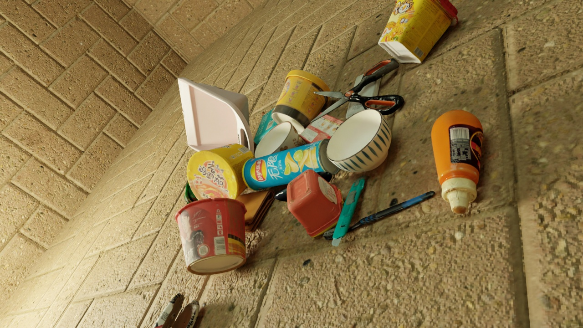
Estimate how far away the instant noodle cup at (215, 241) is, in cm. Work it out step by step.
Endpoints: (210, 198), (210, 274)
Physical size ≈ 14.4 cm
Size in pixels = 274 - 198 = 76 px
Focal length ≈ 420 px
Depth = focal length × physical size / size in pixels = 420 × 14.4 / 76 = 79.6 cm
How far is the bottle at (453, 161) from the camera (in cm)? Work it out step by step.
Endpoints: (457, 109), (457, 214)
Physical size ≈ 13.7 cm
Size in pixels = 214 - 109 = 105 px
Depth = focal length × physical size / size in pixels = 420 × 13.7 / 105 = 54.8 cm
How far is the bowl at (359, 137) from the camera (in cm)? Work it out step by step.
Endpoints: (327, 143), (390, 143)
Physical size ≈ 10.9 cm
Size in pixels = 390 - 327 = 63 px
Depth = focal length × physical size / size in pixels = 420 × 10.9 / 63 = 72.7 cm
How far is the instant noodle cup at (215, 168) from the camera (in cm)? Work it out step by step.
Endpoints: (190, 157), (253, 157)
Physical size ≈ 14.3 cm
Size in pixels = 253 - 190 = 63 px
Depth = focal length × physical size / size in pixels = 420 × 14.3 / 63 = 95.3 cm
